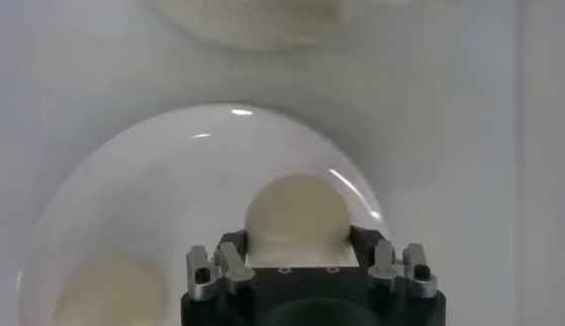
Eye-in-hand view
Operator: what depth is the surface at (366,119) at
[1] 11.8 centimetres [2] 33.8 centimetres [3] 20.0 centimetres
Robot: 2
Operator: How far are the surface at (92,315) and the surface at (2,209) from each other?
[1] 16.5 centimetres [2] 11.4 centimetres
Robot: 2
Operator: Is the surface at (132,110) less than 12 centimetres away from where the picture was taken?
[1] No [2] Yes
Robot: 1
